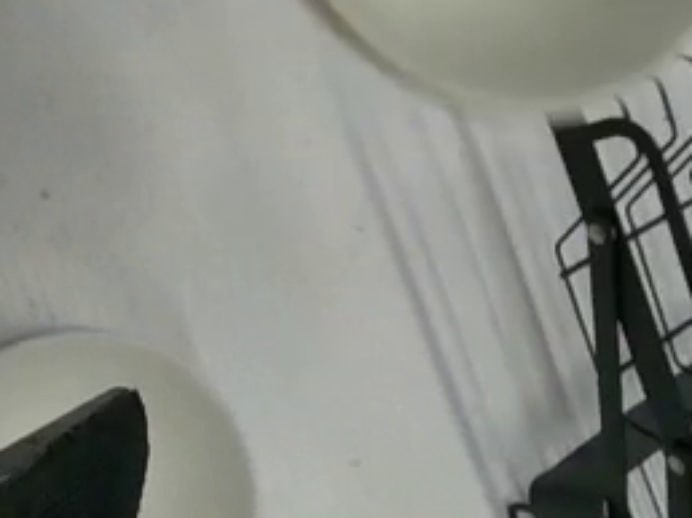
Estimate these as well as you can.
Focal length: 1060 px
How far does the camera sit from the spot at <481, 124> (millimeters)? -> Roughly 501 mm from the viewpoint.
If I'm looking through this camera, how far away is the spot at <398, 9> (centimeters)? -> About 23.1 cm from the camera.
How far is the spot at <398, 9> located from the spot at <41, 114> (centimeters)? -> They're about 21.1 cm apart.
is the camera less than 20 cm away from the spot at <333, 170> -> no
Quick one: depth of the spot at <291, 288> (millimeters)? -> Roughly 447 mm.
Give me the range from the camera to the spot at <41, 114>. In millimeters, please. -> Close to 402 mm.
